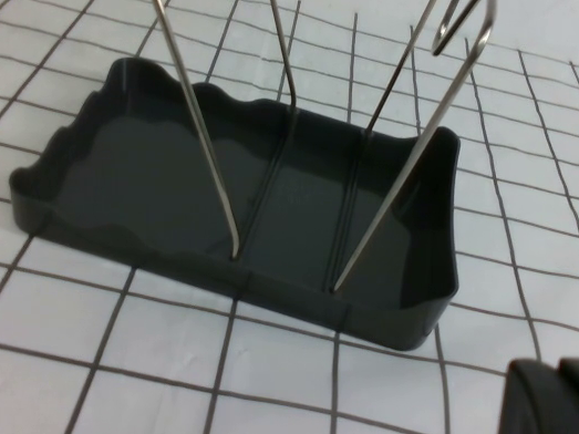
**Question:** Tell me if the rack located at 154,186 is nearer to the camera than 73 centimetres. Return a boolean.
**Answer:** true

**Question:** Which is more close to camera, pixel 53,72 or pixel 135,244?
**Answer:** pixel 135,244

**Question:** Pixel 164,105 or pixel 272,7, which one's closer?
**Answer:** pixel 164,105

**Question:** Depth reading at pixel 308,173? (Unit: centimeters)
**Answer:** 39.5 centimetres

**Question:** Tell me how far it is between pixel 345,223 and the rack located at 154,186. (Unit: centimeters)
**Answer:** 10.6 centimetres

**Question:** From where this photo was taken, how far away is pixel 60,47? (Unit: centimeters)
**Answer:** 43.5 centimetres

